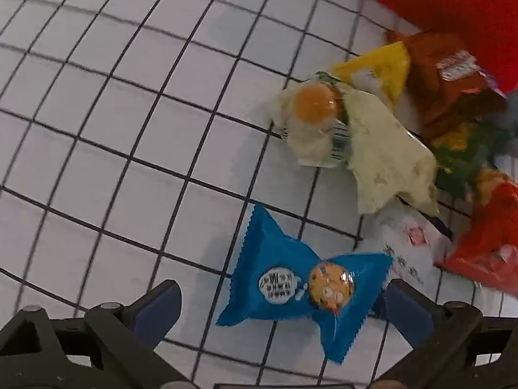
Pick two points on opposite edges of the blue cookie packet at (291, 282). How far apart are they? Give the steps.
True span ≈ 7.9 cm
Endpoints: (235, 263), (372, 309)
Span in pixels = √((372 - 235)² + (309 - 263)²) = 145 px
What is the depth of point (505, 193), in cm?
21.7
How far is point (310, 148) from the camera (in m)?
0.20
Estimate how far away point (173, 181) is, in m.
0.20
